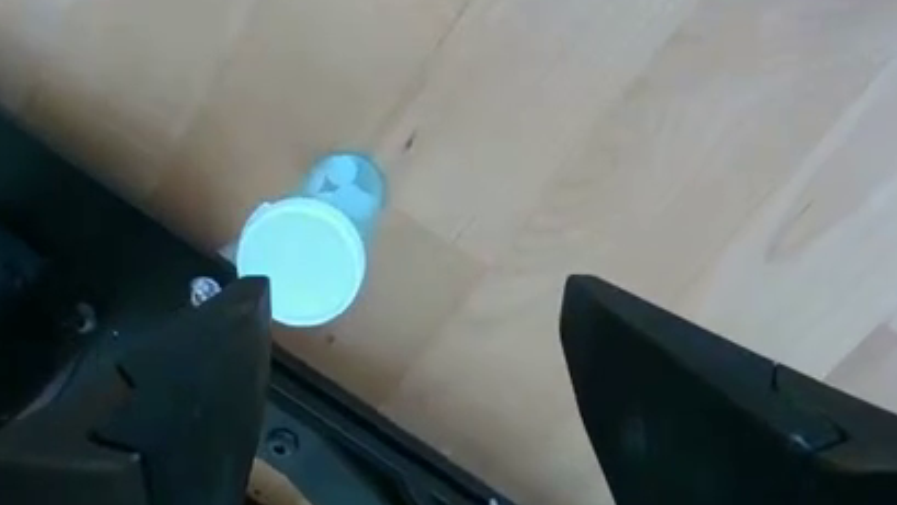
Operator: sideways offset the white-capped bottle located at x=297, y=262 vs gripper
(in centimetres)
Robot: left by 2.1 centimetres
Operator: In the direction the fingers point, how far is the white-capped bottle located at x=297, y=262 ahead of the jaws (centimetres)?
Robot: 3.8 centimetres
